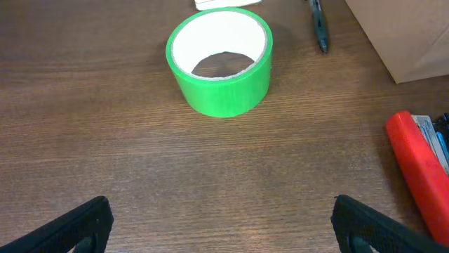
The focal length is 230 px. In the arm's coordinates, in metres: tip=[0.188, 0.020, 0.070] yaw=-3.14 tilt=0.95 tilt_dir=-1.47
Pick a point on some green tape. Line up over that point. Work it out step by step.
Green tape: at (225, 97)
Going straight down, the gripper lands at: (237, 224)
Gap right in the image: about -0.007 m
Gap up in the image: about 0.092 m
Image right, in the arm's axes = (cos(yaw), sin(yaw)) = (cos(-3.14), sin(-3.14)) = (-1.000, -0.002)
Image up, in the arm's axes = (-sin(yaw), cos(yaw)) = (0.002, -1.000)
Move = gap right * image right + gap up * image up = -0.007 * (-1.000, -0.002) + 0.092 * (0.002, -1.000) = (0.007, -0.092) m
Target = tip + move = (0.188, 0.020) + (0.007, -0.092) = (0.195, -0.072) m
Distance to move = sqrt(0.007^2 + (-0.092)^2) = 0.092 m
Lined up already (within 0.02 m)? 0.092 >= 0.02, so no
